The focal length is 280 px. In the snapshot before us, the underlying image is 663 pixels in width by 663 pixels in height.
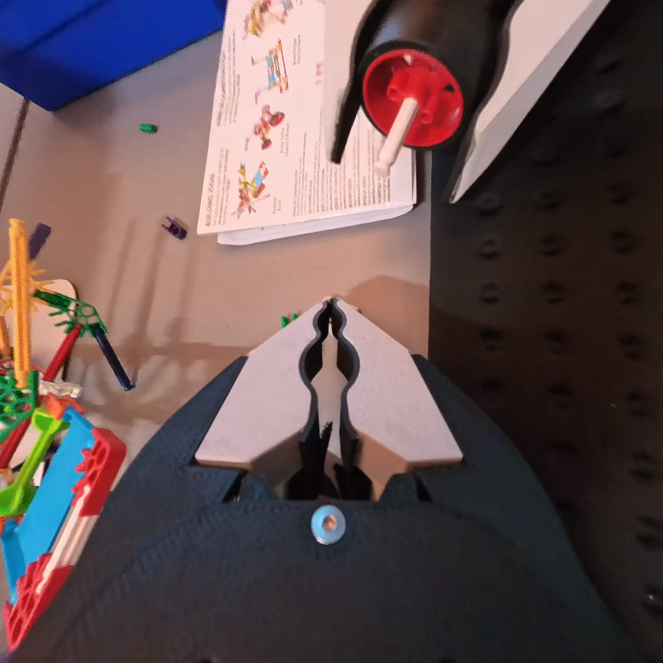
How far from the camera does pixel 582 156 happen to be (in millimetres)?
122

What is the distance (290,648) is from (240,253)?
20.4cm

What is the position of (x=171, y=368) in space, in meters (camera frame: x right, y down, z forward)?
(-0.120, 0.028, 0.208)

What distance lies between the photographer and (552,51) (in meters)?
0.082

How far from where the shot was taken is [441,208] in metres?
0.145

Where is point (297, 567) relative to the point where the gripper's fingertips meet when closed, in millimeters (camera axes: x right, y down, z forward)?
(-6, 53, -108)

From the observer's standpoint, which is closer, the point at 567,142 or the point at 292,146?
the point at 567,142

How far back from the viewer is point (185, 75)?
0.260 metres

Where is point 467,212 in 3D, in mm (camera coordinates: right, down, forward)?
(66, -58, 136)

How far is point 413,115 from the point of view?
0.323 feet

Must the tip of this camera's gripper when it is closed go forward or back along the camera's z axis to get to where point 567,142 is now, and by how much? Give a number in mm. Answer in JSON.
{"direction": "back", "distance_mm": 27}

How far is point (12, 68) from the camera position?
0.282m

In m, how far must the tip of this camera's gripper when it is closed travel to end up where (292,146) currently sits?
0.114

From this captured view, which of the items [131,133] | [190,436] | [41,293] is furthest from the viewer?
[131,133]

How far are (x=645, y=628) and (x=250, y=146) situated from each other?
0.976 feet

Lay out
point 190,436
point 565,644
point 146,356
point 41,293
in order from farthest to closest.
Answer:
point 146,356 > point 41,293 > point 190,436 > point 565,644

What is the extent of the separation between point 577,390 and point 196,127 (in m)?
0.323

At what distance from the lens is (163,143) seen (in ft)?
0.836

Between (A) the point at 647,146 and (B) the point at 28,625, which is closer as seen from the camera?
(B) the point at 28,625

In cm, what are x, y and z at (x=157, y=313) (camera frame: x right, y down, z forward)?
(-13.9, -1.4, 22.3)

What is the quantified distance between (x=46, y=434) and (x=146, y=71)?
1.145 ft

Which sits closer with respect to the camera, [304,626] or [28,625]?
[304,626]

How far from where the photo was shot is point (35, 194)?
0.317 m

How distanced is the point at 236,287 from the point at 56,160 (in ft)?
1.027

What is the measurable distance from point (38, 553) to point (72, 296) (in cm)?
22.9

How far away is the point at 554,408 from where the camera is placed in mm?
111

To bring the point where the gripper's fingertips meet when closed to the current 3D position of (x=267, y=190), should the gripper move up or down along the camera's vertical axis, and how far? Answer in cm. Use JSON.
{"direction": "up", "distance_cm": 7.8}
